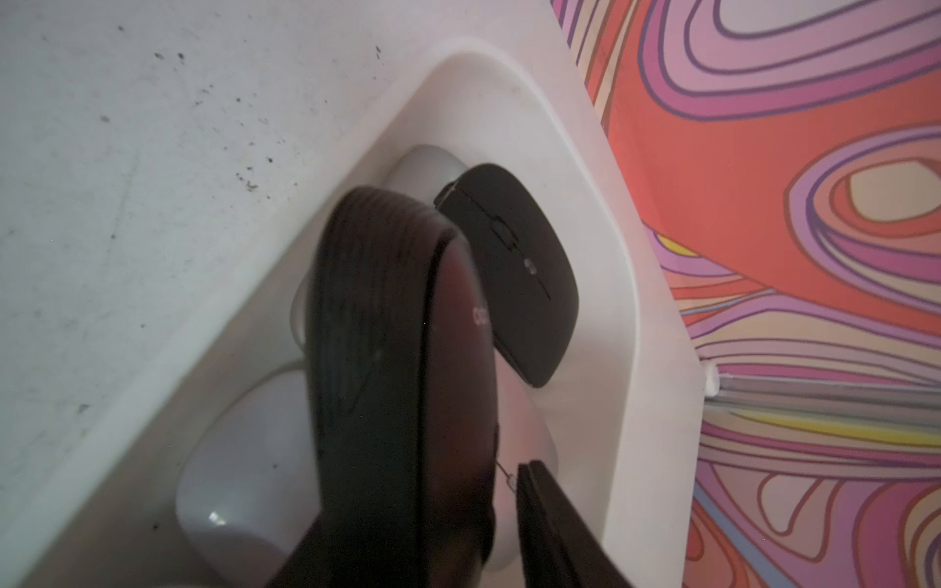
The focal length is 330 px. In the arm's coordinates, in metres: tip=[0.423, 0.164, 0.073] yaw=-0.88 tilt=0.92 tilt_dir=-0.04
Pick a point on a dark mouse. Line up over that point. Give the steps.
Dark mouse: pixel (527, 278)
Spot straight below the gripper: (363, 439)
Offset right in the picture ≈ 0.048 m
Offset up in the picture ≈ 0.064 m
Picture right, in the arm's axes = (cos(yaw), sin(yaw)) = (cos(-0.88), sin(-0.88)) = (0.637, -0.771)
Picture up, in the arm's axes = (-sin(yaw), cos(yaw)) = (0.771, 0.637)
Move = offset right · picture right + offset up · picture up = 0.048 · (0.637, -0.771) + 0.064 · (0.771, 0.637) = (0.080, 0.004) m
Goal = tip + move = (0.423, 0.164) + (0.080, 0.004) = (0.503, 0.168) m
Distance to move = √(0.080² + 0.004²) = 0.080 m
Lined up before moving (within 0.02 m)? 0.080 ≥ 0.02, so no
